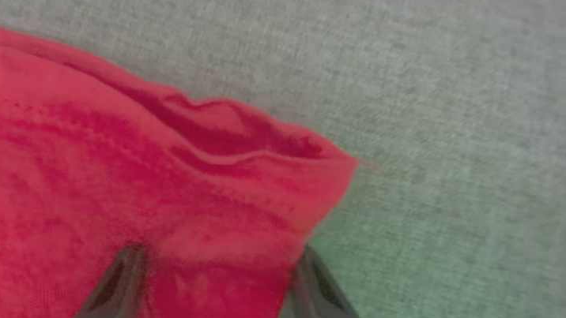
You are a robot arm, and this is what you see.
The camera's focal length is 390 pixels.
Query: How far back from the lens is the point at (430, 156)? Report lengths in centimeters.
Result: about 12.5 cm
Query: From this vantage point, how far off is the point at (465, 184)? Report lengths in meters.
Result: about 0.125 m
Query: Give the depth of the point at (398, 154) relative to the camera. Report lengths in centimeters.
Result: about 12.4 cm
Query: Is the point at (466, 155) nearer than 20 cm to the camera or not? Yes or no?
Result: yes
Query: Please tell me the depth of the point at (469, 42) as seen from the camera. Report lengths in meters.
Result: about 0.134 m
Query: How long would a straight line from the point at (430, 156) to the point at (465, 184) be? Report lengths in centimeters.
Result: about 1.3 cm
